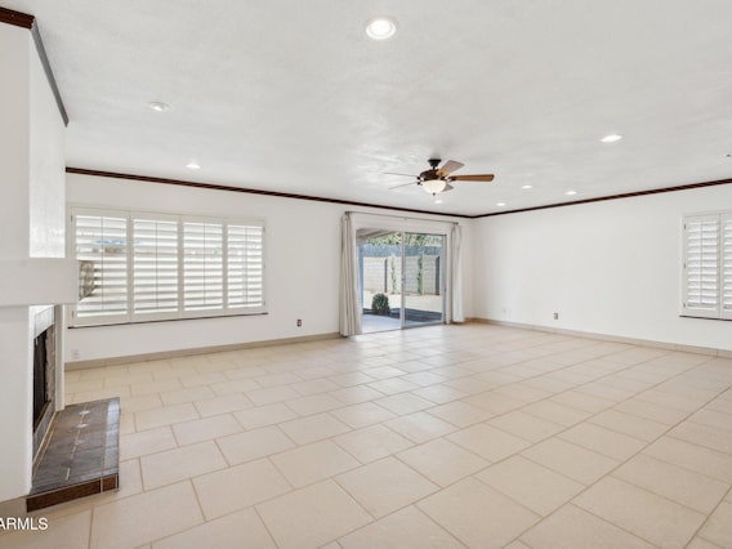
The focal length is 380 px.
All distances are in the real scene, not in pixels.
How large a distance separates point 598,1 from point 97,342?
5974 mm

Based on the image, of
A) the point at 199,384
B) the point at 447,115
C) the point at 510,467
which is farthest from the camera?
the point at 199,384

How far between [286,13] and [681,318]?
688cm

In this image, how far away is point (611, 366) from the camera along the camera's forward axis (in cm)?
505

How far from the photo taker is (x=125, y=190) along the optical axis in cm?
510

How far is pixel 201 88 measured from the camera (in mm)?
2668

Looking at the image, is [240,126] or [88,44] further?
[240,126]

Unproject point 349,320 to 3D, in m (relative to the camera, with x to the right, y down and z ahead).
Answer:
(-0.30, 0.84, 6.95)

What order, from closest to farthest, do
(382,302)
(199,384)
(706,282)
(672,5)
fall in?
1. (672,5)
2. (199,384)
3. (706,282)
4. (382,302)

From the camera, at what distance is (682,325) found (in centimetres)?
582

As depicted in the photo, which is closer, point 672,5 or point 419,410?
point 672,5

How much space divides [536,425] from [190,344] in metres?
4.70

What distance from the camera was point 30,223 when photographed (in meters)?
2.01

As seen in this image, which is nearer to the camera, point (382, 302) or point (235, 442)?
point (235, 442)

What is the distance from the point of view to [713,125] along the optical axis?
330 centimetres

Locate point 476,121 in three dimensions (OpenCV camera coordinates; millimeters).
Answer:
(941, -1305, 3225)

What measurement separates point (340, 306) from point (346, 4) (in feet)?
18.2

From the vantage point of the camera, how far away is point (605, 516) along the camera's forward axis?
204 centimetres

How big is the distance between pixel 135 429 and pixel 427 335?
17.3ft

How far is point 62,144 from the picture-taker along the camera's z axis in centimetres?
308

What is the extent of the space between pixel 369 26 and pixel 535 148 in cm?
266

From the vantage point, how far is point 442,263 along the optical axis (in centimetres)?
881

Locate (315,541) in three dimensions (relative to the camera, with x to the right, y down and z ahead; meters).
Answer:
(-0.25, 1.30, 1.84)
